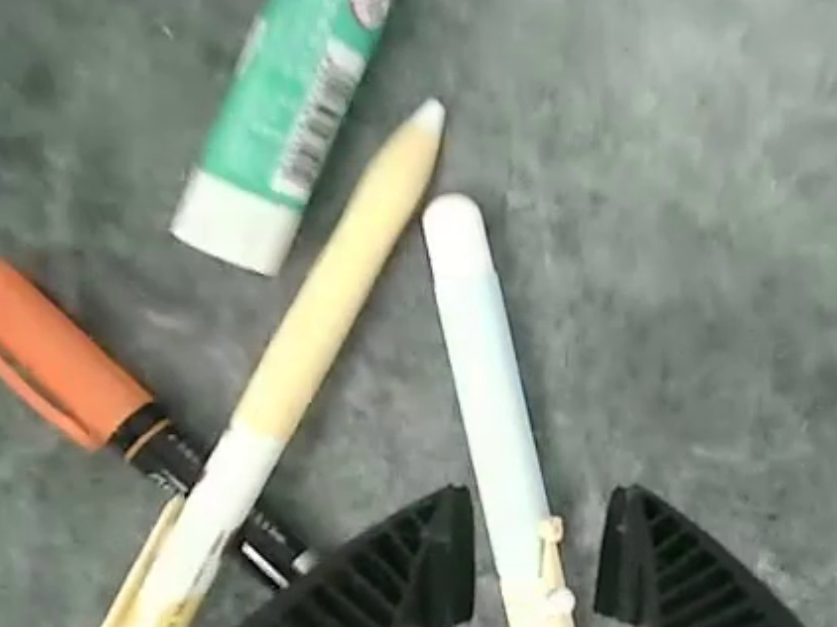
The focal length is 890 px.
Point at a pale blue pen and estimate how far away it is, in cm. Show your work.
Position in the image: (494, 411)
Edge pixels: (488, 530), (552, 516)
Size in pixels = sqrt((552 - 488)**2 + (530 - 516)**2) = 66 px
Physical size ~ 1.2 cm
Depth = focal length * physical size / size in pixels = 890 * 1.2 / 66 = 16.2 cm
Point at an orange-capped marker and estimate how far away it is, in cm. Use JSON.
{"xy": [48, 354], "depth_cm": 16.1}
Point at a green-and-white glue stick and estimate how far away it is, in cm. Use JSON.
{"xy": [304, 82], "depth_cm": 15.1}
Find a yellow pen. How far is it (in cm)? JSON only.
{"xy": [304, 362], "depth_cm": 15.8}
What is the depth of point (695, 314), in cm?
16.7
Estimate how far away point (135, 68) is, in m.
0.168
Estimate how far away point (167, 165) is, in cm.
16.9
